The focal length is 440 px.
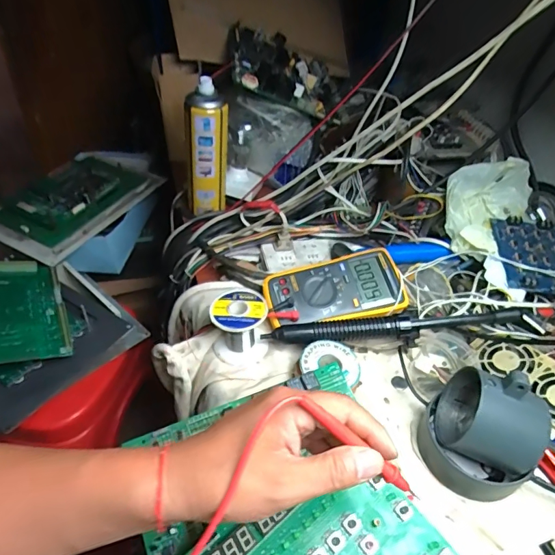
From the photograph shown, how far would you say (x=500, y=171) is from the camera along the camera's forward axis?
0.665m

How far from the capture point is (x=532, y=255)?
597 mm

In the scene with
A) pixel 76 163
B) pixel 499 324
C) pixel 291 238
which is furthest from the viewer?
pixel 76 163

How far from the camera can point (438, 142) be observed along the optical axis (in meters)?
0.699

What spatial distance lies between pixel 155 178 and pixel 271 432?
0.764 m

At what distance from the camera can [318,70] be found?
2.909 ft

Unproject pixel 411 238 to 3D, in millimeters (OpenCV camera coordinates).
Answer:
(206, -59, 674)

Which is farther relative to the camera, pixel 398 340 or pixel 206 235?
pixel 206 235

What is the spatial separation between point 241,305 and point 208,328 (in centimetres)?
6.9

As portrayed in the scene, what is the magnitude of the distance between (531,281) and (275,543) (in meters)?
0.442

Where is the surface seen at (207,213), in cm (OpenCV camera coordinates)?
(-11.6, -10.6, 73.0)

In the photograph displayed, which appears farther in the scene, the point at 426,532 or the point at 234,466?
the point at 426,532

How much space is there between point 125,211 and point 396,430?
2.079 feet

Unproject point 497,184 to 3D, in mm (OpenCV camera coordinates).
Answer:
(320, -135, 640)

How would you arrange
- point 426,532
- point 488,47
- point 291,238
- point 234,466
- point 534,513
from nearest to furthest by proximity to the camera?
point 234,466 → point 426,532 → point 534,513 → point 488,47 → point 291,238

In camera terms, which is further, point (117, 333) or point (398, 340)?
point (117, 333)

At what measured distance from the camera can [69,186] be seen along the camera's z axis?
841 mm

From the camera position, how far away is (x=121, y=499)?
0.258 metres

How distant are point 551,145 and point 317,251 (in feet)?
1.362

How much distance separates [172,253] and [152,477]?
0.474m

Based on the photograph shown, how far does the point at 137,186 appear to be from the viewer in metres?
0.896

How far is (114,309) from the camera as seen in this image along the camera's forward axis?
75.1 cm

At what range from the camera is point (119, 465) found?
270 millimetres
